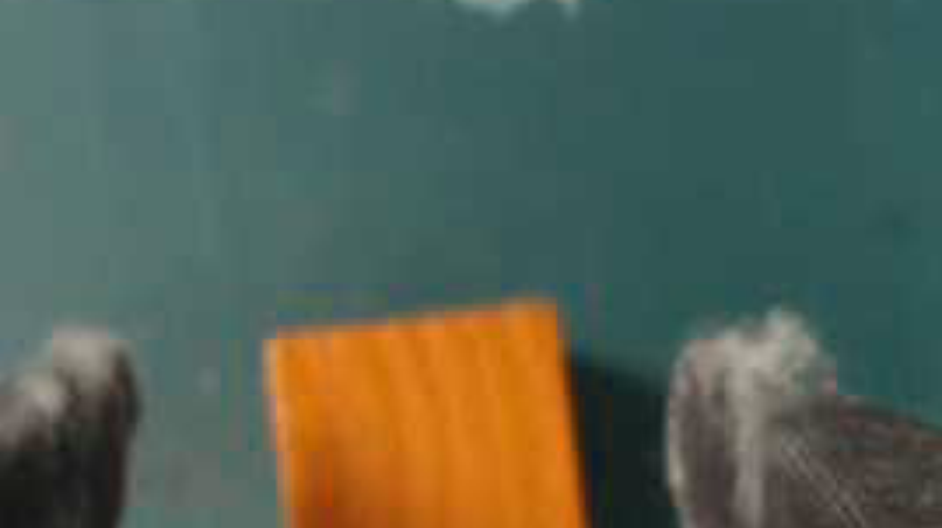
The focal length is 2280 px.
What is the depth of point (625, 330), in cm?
22.3
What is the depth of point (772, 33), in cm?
22.9
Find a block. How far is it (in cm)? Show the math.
Pixel: (428, 466)
Endpoints: (282, 487), (577, 451)
Apparent span = sqrt((577 - 282)^2 + (487 - 451)^2) = 297 px
Physical span: about 2.4 cm
Depth = focal length * physical span / apparent span = 2280 * 2.4 / 297 = 18.4 cm
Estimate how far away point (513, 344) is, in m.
0.19
